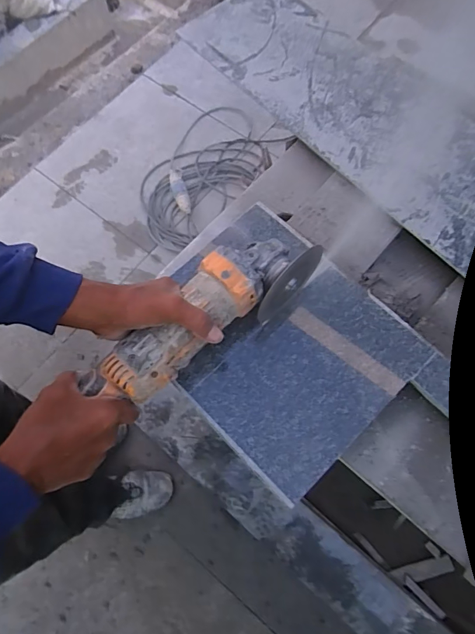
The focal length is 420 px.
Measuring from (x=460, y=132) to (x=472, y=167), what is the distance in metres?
0.07

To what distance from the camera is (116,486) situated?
1.09 m

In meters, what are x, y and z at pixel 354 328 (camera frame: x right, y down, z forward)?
(0.144, 0.014, 0.518)

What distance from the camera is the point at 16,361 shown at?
1.30m

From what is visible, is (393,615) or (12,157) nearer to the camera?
(393,615)

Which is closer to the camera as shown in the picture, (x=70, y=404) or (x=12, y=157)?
(x=70, y=404)

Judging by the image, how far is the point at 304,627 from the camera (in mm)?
1033

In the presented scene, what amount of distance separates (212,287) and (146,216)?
113.1 centimetres

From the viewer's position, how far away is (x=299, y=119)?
637 mm

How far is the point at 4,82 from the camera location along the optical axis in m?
1.88

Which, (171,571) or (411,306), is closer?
(411,306)

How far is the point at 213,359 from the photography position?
0.50 meters

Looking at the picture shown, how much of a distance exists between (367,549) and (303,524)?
178 millimetres

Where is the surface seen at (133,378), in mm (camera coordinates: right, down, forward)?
(-104, 62, 420)

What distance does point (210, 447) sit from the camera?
1.18 metres

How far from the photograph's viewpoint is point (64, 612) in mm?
1068

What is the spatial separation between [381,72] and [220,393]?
0.57m

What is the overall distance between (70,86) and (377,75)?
6.340 ft

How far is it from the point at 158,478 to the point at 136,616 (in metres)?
0.33

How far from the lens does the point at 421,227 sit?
570 mm

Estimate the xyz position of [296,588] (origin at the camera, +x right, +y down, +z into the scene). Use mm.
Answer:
(148, 683, 1057)

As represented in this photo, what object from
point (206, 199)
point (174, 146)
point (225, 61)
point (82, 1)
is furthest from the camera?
point (82, 1)

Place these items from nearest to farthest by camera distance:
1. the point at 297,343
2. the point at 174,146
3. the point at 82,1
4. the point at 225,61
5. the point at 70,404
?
the point at 70,404 → the point at 297,343 → the point at 225,61 → the point at 174,146 → the point at 82,1
